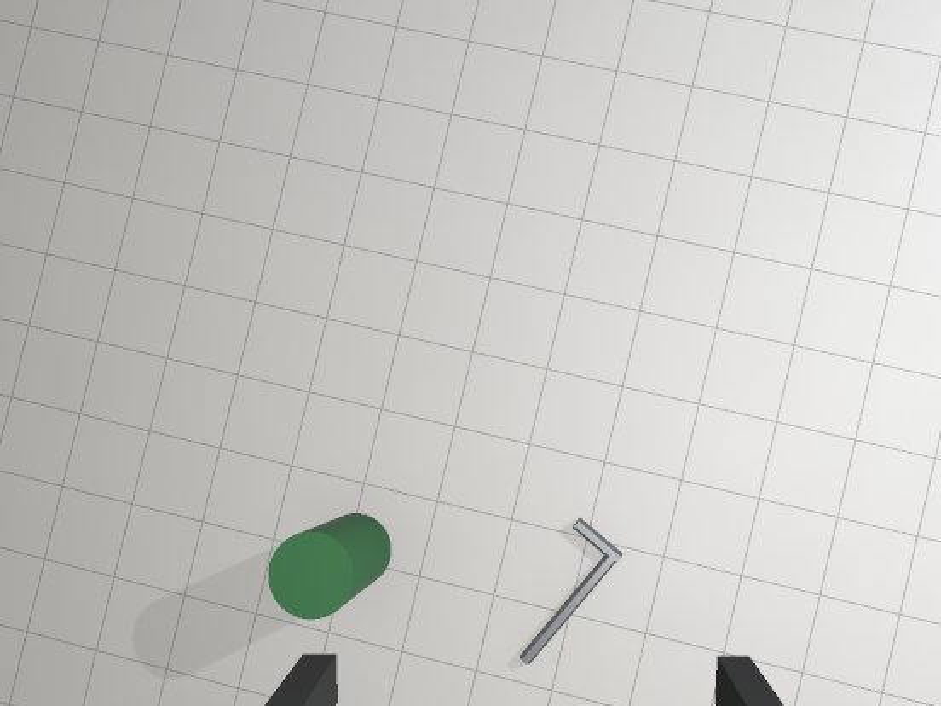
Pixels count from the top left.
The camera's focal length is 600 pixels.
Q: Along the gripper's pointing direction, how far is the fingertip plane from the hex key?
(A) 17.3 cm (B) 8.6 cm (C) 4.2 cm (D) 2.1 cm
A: (A)
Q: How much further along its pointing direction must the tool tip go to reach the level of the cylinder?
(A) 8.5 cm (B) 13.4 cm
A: (B)
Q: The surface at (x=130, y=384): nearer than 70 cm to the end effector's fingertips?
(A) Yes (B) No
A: (A)
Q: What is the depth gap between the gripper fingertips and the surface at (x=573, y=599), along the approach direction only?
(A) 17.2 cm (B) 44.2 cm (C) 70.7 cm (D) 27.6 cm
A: (A)
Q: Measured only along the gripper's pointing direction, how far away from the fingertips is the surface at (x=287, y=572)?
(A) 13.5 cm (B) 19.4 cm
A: (A)
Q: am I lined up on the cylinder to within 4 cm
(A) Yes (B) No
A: (B)
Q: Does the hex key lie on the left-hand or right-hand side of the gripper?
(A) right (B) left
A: (A)
